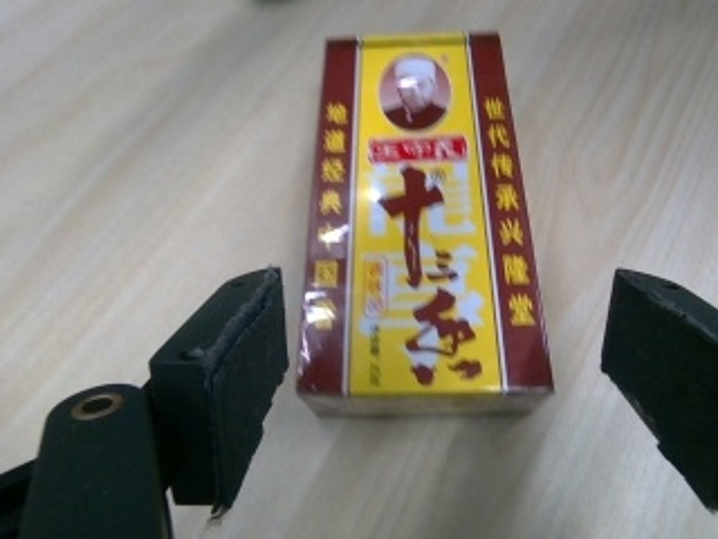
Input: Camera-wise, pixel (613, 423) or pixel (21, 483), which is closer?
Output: pixel (21, 483)
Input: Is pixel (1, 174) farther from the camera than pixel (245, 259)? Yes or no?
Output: Yes
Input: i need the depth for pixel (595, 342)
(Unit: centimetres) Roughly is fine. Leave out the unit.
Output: 13
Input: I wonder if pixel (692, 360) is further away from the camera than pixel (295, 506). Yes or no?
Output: No
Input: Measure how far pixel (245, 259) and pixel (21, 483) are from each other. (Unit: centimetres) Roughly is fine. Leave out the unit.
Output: 10
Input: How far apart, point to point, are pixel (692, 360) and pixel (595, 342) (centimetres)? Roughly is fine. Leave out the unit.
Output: 7
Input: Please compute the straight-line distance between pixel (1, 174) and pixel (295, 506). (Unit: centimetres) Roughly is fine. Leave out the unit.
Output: 16
